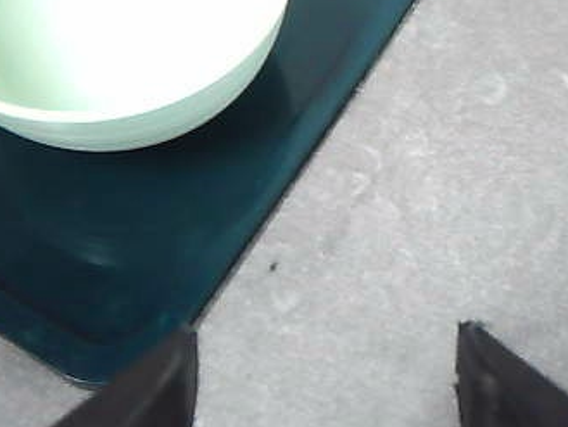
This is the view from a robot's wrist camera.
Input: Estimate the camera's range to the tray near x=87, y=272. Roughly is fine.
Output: 11 inches
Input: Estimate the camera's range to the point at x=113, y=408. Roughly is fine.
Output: 4 inches
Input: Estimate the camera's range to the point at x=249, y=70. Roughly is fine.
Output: 10 inches
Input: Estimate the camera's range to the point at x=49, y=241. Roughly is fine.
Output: 11 inches
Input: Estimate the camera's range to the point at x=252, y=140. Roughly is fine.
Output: 12 inches
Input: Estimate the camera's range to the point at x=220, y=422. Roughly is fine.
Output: 10 inches
